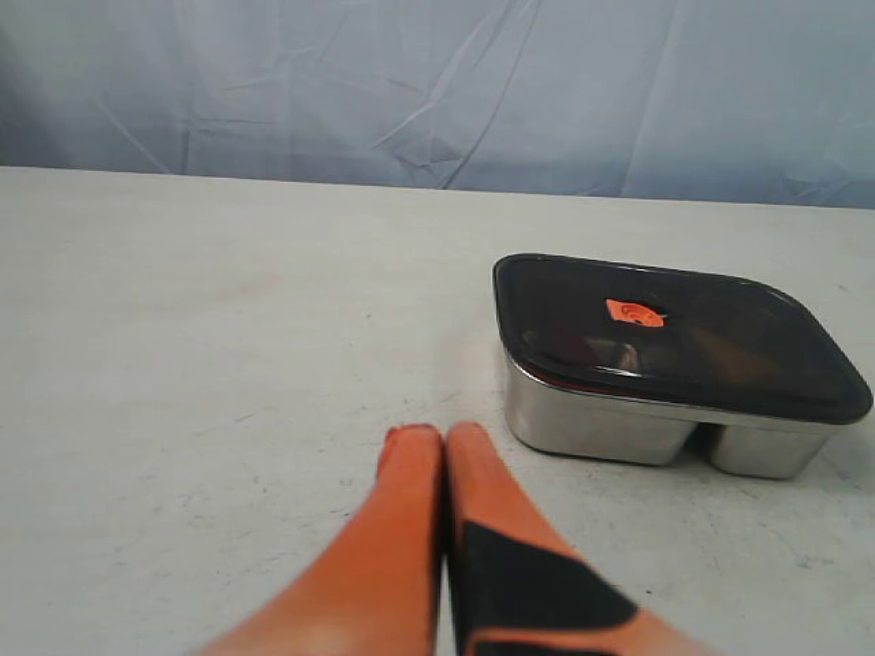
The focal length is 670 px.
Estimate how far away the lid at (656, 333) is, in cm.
41.3
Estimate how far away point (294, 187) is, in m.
0.699
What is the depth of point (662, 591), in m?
0.350
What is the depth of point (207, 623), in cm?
30.9
